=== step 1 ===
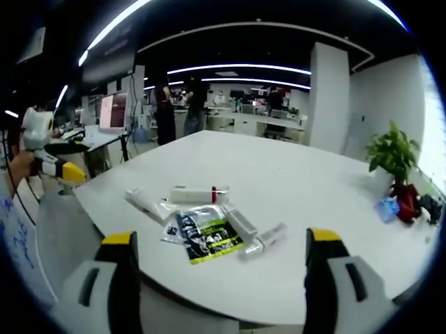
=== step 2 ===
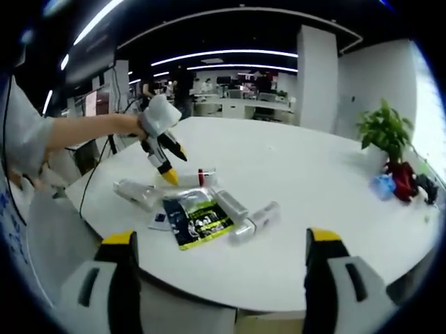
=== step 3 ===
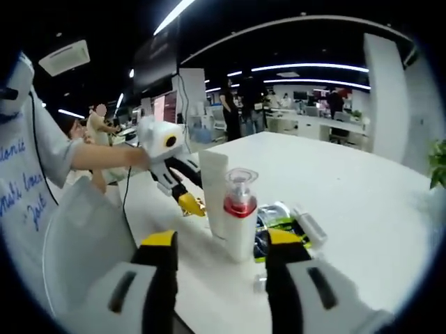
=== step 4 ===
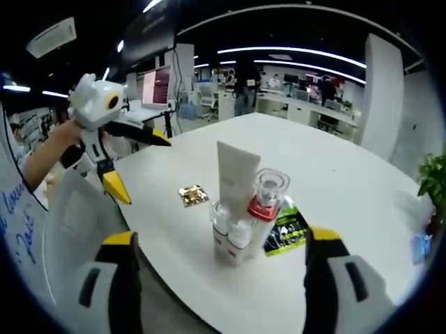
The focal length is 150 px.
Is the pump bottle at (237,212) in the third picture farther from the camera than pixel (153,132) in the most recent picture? no
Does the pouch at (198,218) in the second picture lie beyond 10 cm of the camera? yes
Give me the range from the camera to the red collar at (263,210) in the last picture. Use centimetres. 15.9 cm
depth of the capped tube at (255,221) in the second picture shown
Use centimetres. 24.8 cm
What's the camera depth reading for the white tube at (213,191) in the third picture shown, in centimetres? 20.7 cm
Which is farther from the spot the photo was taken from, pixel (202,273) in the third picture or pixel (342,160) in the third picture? pixel (342,160) in the third picture
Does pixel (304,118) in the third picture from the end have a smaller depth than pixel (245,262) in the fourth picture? no
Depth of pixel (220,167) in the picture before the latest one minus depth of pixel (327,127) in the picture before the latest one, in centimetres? -200.2 cm
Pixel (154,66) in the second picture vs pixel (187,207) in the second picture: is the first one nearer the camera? no
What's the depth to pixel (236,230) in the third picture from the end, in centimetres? 24.1 cm
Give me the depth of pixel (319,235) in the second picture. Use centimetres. 8.1 cm
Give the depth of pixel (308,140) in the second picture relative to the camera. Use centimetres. 74.2 cm
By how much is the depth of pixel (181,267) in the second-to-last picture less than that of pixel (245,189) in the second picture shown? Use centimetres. 16.9 cm
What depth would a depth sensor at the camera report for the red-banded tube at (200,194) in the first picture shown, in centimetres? 39.0 cm
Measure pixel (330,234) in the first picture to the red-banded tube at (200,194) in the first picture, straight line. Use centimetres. 34.2 cm
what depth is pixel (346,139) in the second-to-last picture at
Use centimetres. 228.2 cm
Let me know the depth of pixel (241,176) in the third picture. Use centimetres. 17.1 cm
